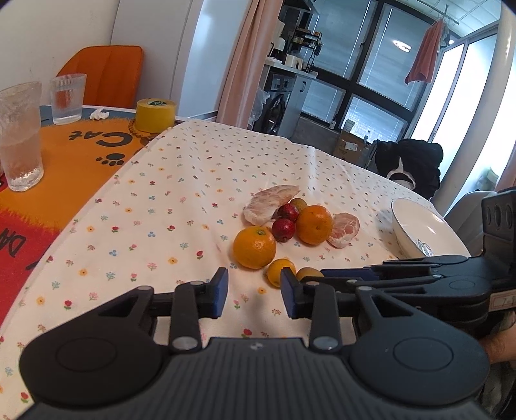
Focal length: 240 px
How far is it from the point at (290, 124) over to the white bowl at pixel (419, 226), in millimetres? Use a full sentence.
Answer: The white bowl at pixel (419, 226) lies at a distance from the point at (290, 124) of about 2377 millimetres.
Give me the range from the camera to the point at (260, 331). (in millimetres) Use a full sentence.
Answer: The range from the camera to the point at (260, 331) is 169 millimetres.
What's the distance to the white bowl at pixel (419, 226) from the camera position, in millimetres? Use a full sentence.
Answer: The camera sees the white bowl at pixel (419, 226) at a depth of 375 millimetres.
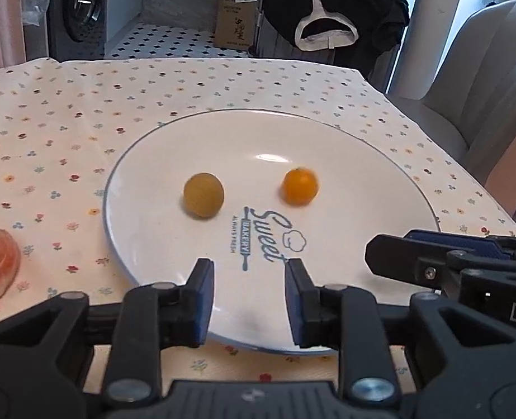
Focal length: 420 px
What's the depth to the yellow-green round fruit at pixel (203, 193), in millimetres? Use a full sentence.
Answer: From the viewpoint of this photo, the yellow-green round fruit at pixel (203, 193) is 258 millimetres away.
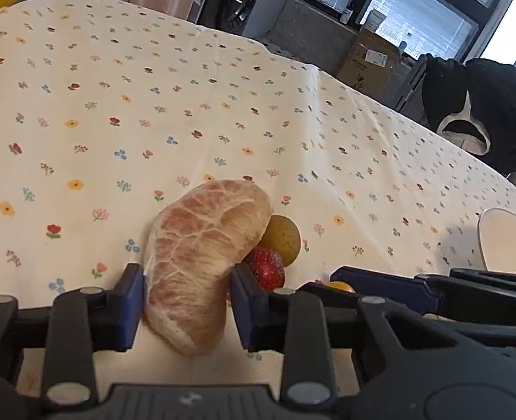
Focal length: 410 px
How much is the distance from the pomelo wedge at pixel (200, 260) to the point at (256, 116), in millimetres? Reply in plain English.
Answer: Straight-line distance, the pomelo wedge at pixel (200, 260) to the point at (256, 116): 185 millimetres.
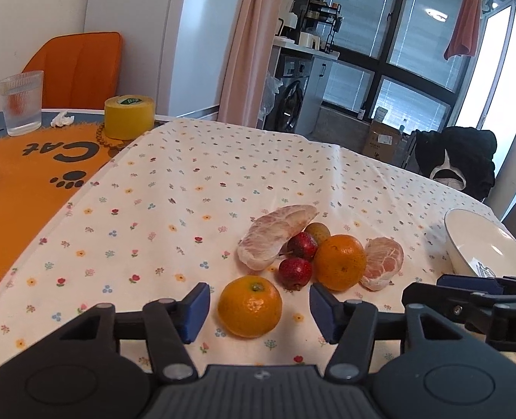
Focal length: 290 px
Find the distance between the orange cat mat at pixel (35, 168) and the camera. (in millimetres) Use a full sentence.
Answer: Measured from the camera, the orange cat mat at pixel (35, 168) is 271 millimetres away.
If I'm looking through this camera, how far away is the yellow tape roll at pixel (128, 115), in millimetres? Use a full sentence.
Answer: The yellow tape roll at pixel (128, 115) is at a depth of 358 millimetres.
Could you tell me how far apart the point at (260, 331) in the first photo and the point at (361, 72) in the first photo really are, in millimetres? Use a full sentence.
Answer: As the crow flies, the point at (260, 331) in the first photo to the point at (361, 72) in the first photo is 2924 millimetres.
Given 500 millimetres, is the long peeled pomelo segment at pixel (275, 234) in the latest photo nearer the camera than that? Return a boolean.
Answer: True
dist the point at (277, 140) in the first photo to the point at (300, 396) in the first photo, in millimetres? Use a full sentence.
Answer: The distance from the point at (277, 140) in the first photo to the point at (300, 396) in the first photo is 537 millimetres.
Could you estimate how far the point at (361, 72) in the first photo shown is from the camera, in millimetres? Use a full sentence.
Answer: The range from the camera to the point at (361, 72) in the first photo shown is 2195 millimetres.
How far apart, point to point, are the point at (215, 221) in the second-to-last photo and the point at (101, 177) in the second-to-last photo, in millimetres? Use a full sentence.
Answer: The Euclidean distance from the point at (215, 221) in the second-to-last photo to the point at (101, 177) in the second-to-last photo measures 71 millimetres.
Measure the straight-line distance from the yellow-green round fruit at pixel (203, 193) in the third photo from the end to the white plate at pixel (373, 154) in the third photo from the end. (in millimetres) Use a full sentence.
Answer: In the real scene, the yellow-green round fruit at pixel (203, 193) in the third photo from the end and the white plate at pixel (373, 154) in the third photo from the end are separated by 134 millimetres, point to point.
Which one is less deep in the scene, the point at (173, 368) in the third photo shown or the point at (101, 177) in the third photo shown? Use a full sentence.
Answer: Of the point at (173, 368) in the third photo shown and the point at (101, 177) in the third photo shown, nearest the camera position is the point at (173, 368) in the third photo shown.
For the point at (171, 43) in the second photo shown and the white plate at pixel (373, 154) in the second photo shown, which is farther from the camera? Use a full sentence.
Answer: Comparing the point at (171, 43) in the second photo shown with the white plate at pixel (373, 154) in the second photo shown, the object at greater depth is the point at (171, 43) in the second photo shown.
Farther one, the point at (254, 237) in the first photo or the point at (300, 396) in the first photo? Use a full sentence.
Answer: Between the point at (254, 237) in the first photo and the point at (300, 396) in the first photo, the one lying at greater depth is the point at (254, 237) in the first photo.
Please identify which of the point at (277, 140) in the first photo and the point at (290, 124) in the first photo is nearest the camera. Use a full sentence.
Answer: Of the two, the point at (277, 140) in the first photo and the point at (290, 124) in the first photo, the one nearest the camera is the point at (277, 140) in the first photo.
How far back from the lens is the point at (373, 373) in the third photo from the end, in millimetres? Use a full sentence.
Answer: The distance from the camera to the point at (373, 373) in the third photo from the end is 67 millimetres.
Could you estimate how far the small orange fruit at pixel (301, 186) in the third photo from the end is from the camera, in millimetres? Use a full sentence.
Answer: In camera coordinates, the small orange fruit at pixel (301, 186) in the third photo from the end has a depth of 285 millimetres.
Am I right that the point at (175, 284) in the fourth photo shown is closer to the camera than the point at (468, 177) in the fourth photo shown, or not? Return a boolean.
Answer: True
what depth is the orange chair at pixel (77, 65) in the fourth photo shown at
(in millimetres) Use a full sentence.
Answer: The distance from the camera to the orange chair at pixel (77, 65) in the fourth photo shown is 758 millimetres.
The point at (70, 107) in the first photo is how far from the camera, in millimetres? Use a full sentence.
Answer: Along the camera's viewing axis, the point at (70, 107) in the first photo is 344 millimetres out.
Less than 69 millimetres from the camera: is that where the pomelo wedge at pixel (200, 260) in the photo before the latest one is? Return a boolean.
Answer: False
